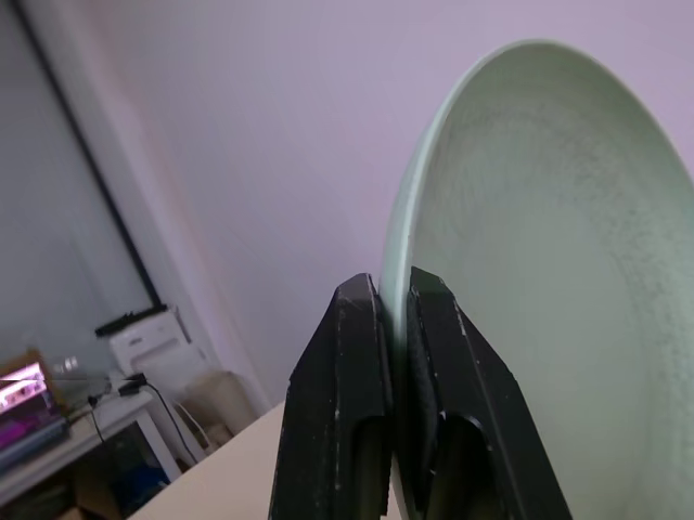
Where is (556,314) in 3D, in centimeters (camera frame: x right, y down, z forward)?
(7.5, 1.9, 14.9)

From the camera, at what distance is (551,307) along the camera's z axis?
0.483 feet

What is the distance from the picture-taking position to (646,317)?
17.7cm

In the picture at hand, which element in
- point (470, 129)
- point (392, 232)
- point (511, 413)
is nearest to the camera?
point (511, 413)

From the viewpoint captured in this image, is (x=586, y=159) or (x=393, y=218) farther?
(x=586, y=159)

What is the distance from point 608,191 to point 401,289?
5.48 inches

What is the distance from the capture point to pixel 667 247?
17.8 cm

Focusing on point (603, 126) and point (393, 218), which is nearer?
point (393, 218)

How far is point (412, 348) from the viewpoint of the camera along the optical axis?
7.2 centimetres

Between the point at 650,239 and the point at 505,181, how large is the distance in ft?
0.284

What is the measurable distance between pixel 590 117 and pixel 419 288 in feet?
0.416

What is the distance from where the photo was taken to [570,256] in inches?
6.29

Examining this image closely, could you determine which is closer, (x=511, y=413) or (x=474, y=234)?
(x=511, y=413)

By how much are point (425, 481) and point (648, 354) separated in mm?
159

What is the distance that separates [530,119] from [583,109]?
0.028 meters

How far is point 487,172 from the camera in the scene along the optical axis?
136mm

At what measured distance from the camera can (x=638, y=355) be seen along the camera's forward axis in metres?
0.173

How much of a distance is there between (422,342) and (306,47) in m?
0.896

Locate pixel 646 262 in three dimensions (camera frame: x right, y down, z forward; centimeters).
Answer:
(12.9, 0.1, 17.9)

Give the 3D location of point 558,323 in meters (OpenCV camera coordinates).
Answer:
(0.076, 0.022, 0.149)

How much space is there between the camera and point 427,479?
0.064m

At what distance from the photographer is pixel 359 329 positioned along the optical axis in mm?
69

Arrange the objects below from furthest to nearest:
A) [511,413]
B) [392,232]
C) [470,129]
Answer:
[470,129] > [392,232] > [511,413]
